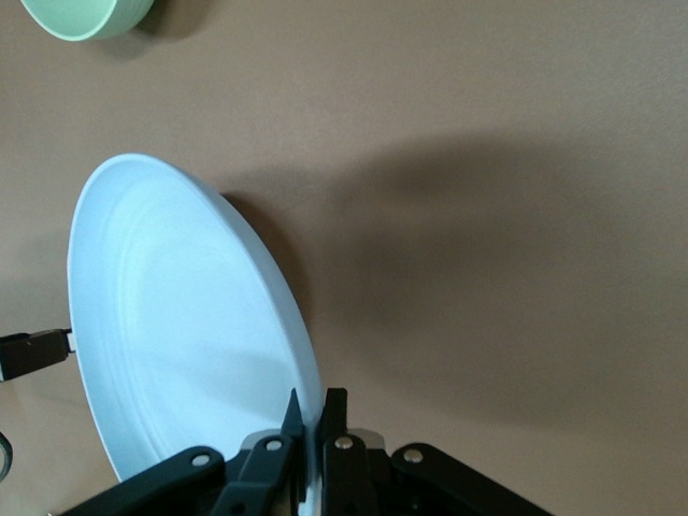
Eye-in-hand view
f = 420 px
Prompt: Does the surface at <611, 296> appear closer to the camera than the surface at <612, 53> in this picture?
Response: No.

Prompt: Please tell me the depth of the surface at <553, 387> as seen from the camera. Answer in centimeters. A rough figure will do.
Response: About 28 cm.

Prompt: What is the distance between the camera and the surface at <491, 228>? Answer in centimeters. A rough figure will do.
Response: About 26 cm.

